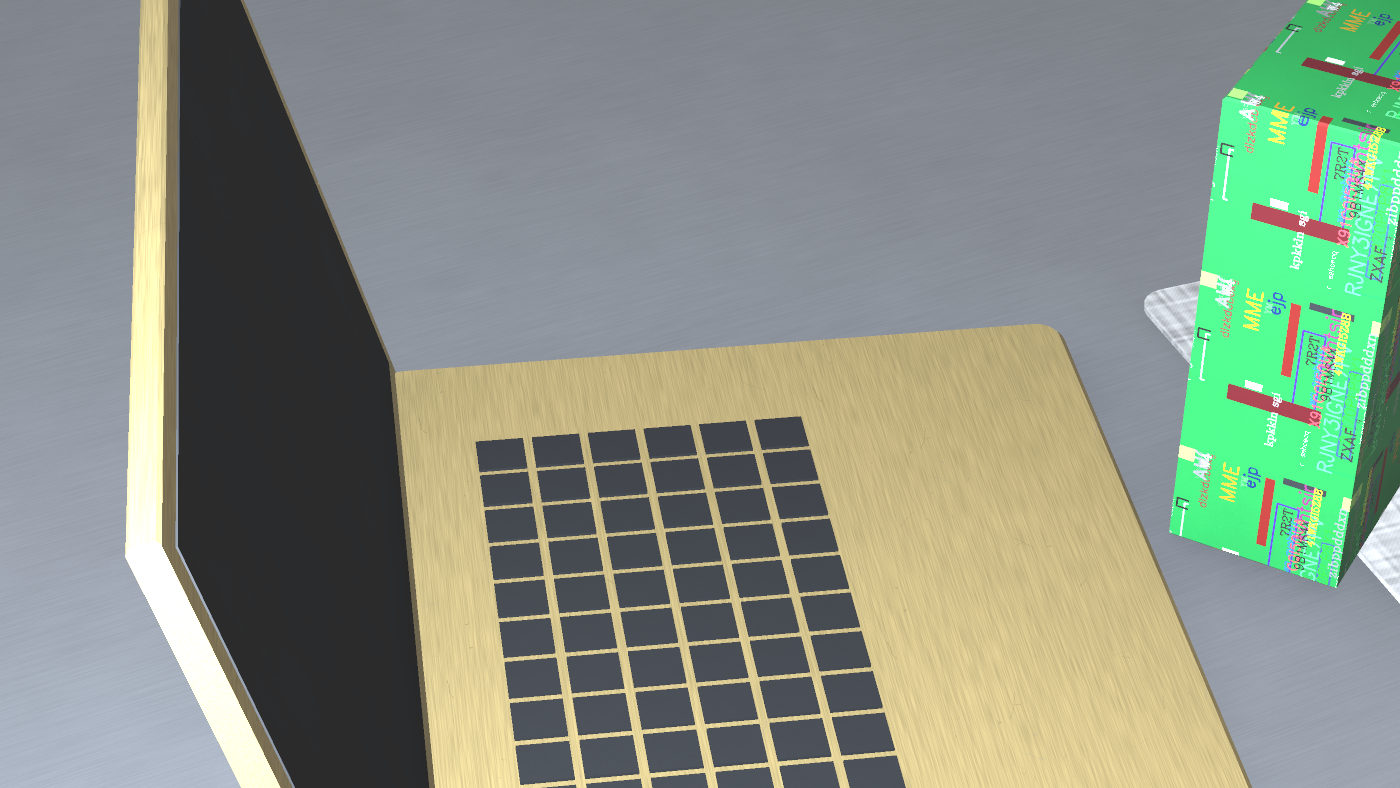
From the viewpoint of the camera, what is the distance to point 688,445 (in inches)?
39.49

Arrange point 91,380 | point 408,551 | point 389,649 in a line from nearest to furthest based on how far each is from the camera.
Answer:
1. point 389,649
2. point 408,551
3. point 91,380

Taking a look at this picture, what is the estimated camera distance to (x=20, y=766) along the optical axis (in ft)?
2.93

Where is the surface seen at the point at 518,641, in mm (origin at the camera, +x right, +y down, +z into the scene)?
(-56, 76, 920)

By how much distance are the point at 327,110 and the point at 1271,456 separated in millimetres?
444

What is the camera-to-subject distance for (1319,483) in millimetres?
942

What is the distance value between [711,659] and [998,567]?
0.10m

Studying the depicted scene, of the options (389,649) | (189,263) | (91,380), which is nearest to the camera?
(189,263)

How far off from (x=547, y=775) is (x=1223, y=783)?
0.20 metres

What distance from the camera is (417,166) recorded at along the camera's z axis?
46.18 inches

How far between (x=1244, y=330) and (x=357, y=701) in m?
0.31

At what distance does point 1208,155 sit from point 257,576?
0.58 meters

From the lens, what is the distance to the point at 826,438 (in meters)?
1.01

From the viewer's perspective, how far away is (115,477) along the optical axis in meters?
1.01

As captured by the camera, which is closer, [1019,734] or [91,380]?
[1019,734]

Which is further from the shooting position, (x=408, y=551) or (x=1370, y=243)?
(x=408, y=551)

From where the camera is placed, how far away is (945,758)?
88.0cm

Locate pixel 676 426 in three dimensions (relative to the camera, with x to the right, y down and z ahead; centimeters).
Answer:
(-0.8, 1.1, 101.2)

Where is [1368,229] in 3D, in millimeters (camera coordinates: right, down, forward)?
(198, -49, 885)

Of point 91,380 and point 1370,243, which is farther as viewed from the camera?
point 91,380

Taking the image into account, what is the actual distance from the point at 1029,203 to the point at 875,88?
10.4cm

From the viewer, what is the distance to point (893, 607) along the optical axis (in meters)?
0.94

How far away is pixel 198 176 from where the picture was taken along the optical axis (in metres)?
0.78
